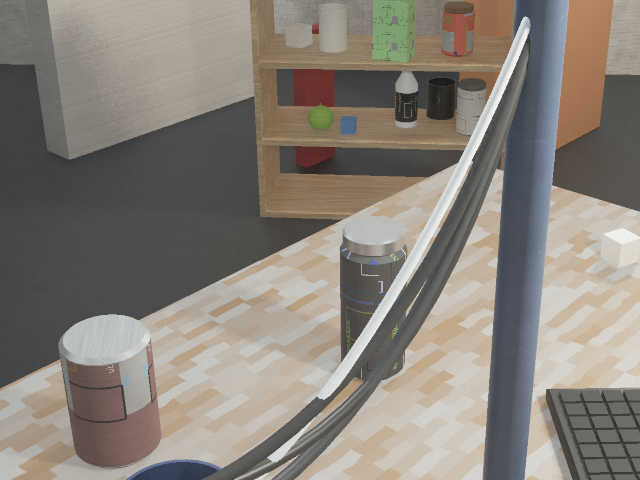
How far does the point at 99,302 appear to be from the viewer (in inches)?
93.69

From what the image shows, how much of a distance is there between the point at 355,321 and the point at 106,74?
7.972 ft

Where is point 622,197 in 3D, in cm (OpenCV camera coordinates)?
(85.0, -11.9, 285.1)

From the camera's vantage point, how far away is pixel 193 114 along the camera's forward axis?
3491 mm

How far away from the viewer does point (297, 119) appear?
281.1 centimetres

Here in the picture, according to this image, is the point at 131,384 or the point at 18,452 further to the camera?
the point at 18,452

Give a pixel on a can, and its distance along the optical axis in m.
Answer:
[111,390], 0.808 m

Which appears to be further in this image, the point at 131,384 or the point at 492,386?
the point at 131,384

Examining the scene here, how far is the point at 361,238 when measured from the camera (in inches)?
35.09

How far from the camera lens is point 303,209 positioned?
278.2cm

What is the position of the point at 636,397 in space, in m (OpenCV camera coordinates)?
(0.279, 0.139, 0.894)

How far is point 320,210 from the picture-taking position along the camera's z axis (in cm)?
277.5

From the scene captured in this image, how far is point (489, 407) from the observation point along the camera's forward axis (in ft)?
2.114

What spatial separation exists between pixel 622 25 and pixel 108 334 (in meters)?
3.319

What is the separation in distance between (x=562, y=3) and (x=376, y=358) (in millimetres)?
479

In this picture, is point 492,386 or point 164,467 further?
point 164,467

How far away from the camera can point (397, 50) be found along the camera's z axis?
255.1cm

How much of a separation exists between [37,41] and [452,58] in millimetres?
1285
